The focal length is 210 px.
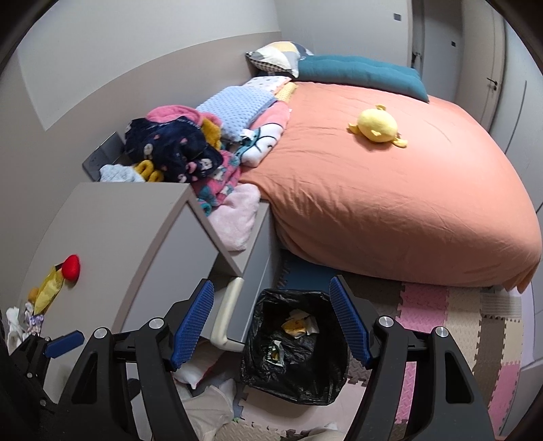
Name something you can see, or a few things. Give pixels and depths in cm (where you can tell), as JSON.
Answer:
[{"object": "yellow plush", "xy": [377, 127], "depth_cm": 69.8}, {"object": "orange-covered bed", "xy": [390, 190], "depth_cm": 60.5}, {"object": "green snack bag", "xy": [277, 353], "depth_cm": 72.9}, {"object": "black-lined trash bin", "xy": [261, 305], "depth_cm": 69.1}, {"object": "yellow wrapper", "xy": [48, 292]}]

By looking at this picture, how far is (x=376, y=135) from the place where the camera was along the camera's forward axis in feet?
2.283

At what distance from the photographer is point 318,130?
0.842 metres

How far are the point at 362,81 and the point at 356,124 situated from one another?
2.659 ft

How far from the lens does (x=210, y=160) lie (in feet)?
1.805

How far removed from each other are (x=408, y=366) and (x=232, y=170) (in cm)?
106.7

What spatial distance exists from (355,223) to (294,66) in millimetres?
1374

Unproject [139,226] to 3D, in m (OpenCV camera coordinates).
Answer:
(-0.191, -0.003, 0.258)

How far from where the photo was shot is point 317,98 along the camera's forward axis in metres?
1.097

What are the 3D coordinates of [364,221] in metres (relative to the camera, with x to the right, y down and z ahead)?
(0.296, -0.021, 0.623)

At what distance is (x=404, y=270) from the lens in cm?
73.7

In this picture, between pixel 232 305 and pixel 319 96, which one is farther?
pixel 319 96

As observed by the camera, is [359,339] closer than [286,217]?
Yes

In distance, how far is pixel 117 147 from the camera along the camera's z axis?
53.7 cm

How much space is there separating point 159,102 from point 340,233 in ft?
2.904

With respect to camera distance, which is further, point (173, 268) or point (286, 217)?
point (286, 217)

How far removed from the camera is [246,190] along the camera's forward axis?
0.657 meters

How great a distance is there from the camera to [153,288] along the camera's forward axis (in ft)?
0.808
